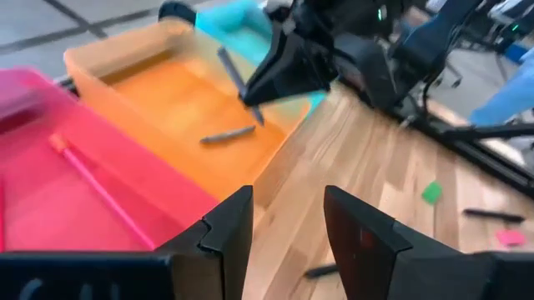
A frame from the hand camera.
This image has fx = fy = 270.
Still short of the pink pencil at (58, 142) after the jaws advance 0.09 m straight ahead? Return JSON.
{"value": true}
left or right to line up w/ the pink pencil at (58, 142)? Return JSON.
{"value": "left"}
